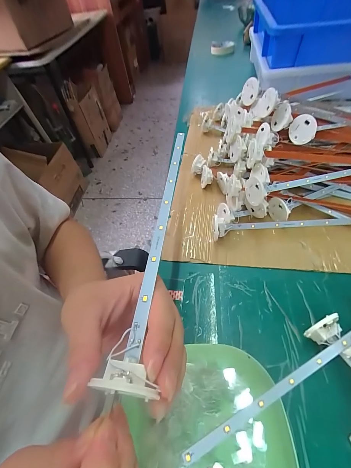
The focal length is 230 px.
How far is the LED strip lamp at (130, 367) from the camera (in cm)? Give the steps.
Edge pixels: (183, 133), (93, 388)
True size: about 24.7 cm
Size in the image = sqrt((183 - 93)^2 + (388 - 133)^2) = 270 px
Distance = focal length * true size / size in the image = 230 * 24.7 / 270 = 21.0 cm
